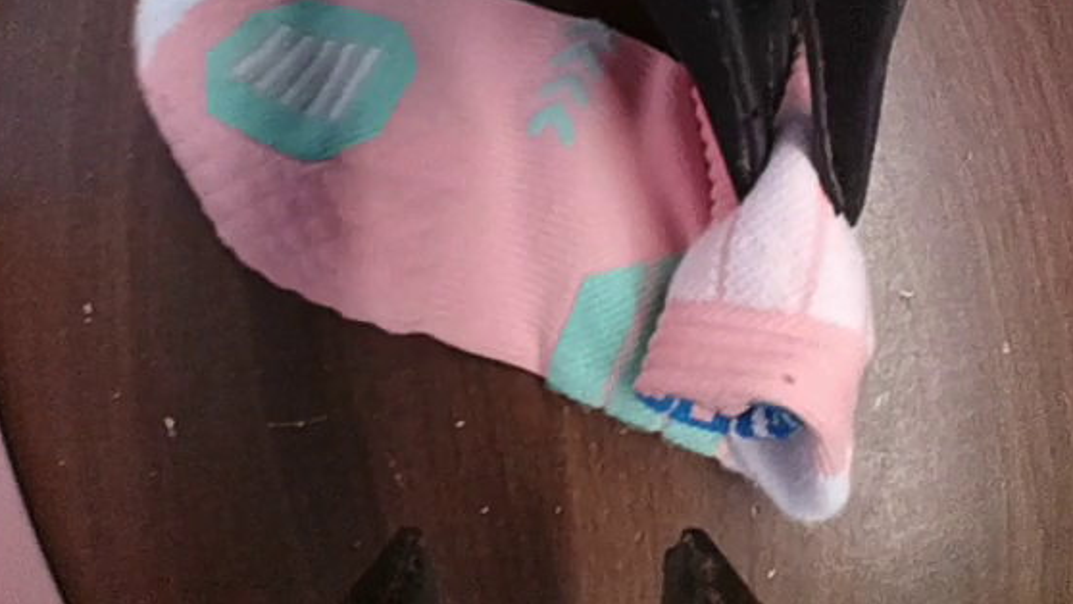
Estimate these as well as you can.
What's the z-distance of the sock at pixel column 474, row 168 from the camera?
149 millimetres
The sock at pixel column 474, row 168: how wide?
85 millimetres
